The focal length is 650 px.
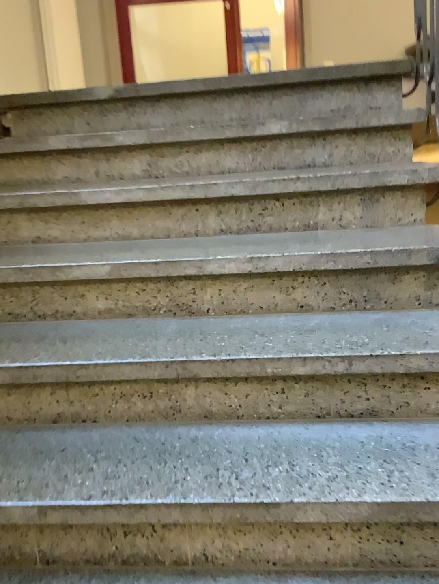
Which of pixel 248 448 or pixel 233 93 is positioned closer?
pixel 248 448

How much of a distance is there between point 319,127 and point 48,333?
3.66 feet

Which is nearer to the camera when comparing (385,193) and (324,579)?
(324,579)

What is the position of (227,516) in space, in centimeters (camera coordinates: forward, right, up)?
(121, 2, -42)

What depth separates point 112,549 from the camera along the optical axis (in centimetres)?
126

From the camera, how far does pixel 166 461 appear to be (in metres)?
1.31

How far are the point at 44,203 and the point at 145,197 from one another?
34 centimetres

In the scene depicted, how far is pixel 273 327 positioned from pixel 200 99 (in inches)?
48.5

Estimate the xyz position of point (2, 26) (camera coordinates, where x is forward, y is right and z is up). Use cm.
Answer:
(420, -140, 171)

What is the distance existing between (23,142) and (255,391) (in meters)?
1.46

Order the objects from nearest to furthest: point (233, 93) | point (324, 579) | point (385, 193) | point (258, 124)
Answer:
point (324, 579), point (385, 193), point (258, 124), point (233, 93)

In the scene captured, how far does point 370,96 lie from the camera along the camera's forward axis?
7.58 feet

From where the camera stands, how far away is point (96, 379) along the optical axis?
1.48 meters

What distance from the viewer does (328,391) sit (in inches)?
56.6

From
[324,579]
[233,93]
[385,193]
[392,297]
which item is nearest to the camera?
[324,579]

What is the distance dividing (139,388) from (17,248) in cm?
74

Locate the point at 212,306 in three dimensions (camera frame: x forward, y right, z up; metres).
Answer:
(1.72, -0.02, -0.04)

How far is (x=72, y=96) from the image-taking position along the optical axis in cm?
261

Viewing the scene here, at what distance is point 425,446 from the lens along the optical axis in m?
1.29

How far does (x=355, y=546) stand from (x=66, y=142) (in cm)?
173

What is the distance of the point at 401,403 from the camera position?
4.66 feet

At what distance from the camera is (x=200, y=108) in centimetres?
240

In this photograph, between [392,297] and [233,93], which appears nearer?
[392,297]
